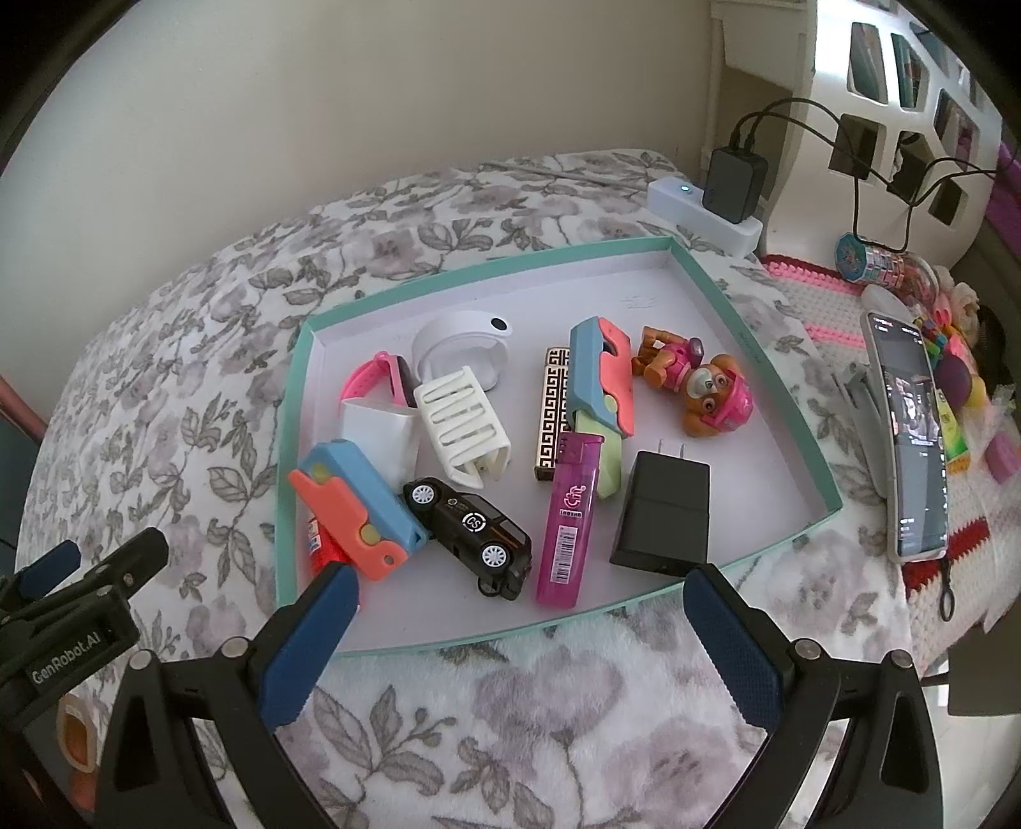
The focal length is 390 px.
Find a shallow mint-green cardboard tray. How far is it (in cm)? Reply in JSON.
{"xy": [494, 269], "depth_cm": 26.1}
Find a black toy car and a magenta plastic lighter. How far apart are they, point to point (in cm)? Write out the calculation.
Black toy car: at (491, 545), depth ≈ 16.2 cm
Magenta plastic lighter: at (568, 522), depth ≈ 17.0 cm
Offset across the image ≈ 3.5 cm
Depth offset = 17.0 - 16.2 = 0.8 cm
Distance = √(offset across the image² + depth offset²) = √(3.5² + 0.8²) = 3.6 cm
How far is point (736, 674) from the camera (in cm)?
7.1
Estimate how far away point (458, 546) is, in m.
0.173
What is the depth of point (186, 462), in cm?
25.0
